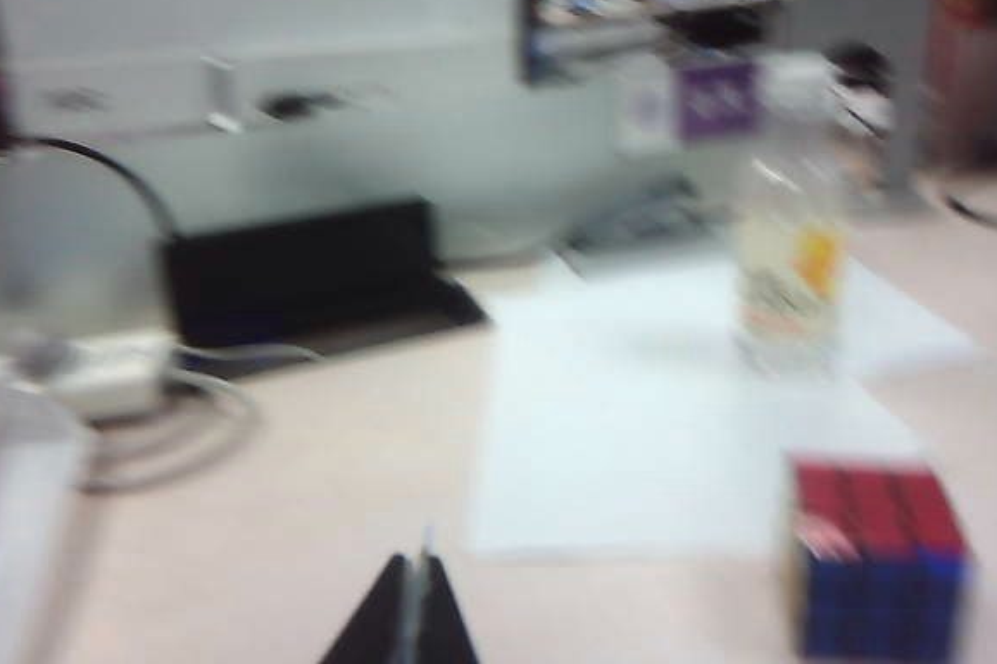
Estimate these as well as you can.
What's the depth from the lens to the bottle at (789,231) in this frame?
0.468 m
